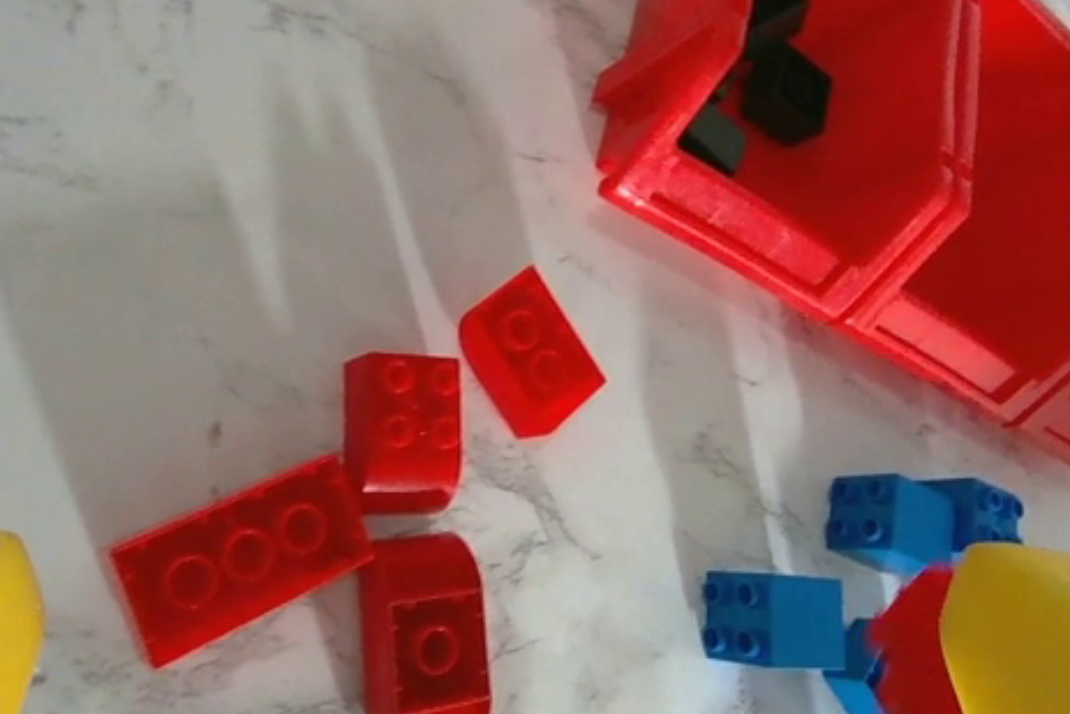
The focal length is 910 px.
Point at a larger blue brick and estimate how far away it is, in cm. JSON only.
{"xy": [779, 620], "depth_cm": 31.3}
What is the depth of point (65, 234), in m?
0.25
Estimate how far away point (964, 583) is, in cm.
9.2
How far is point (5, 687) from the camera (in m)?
0.09
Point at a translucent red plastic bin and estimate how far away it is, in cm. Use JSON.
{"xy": [997, 216], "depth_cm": 45.4}
